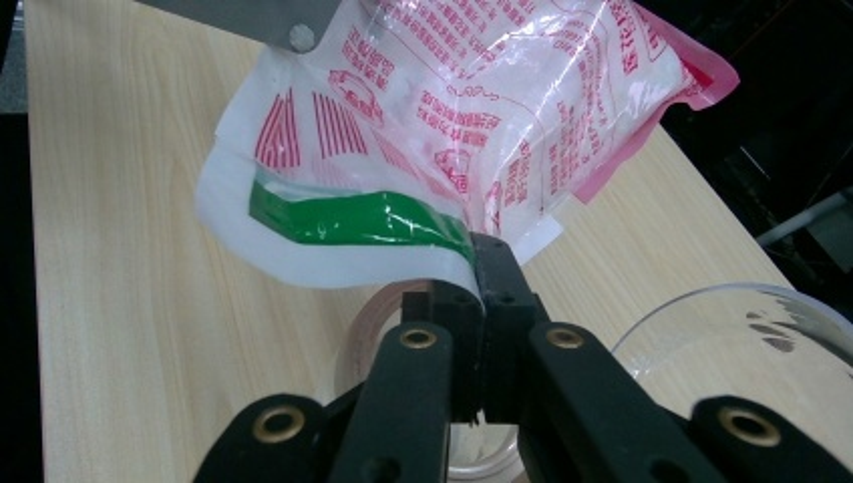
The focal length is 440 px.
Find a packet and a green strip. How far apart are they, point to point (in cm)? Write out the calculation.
Packet: pixel (463, 111), depth ≈ 15.4 cm
Green strip: pixel (375, 218), depth ≈ 9.4 cm
Gap across the image ≈ 4.7 cm
Depth gap = 15.4 − 9.4 = 6.0 cm
Total distance = √(gap across the image² + depth gap²) = √(4.7² + 6.0²) = 7.6 cm
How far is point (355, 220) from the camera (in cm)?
9.3
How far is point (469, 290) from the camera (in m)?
0.090
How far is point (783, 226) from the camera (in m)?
1.401
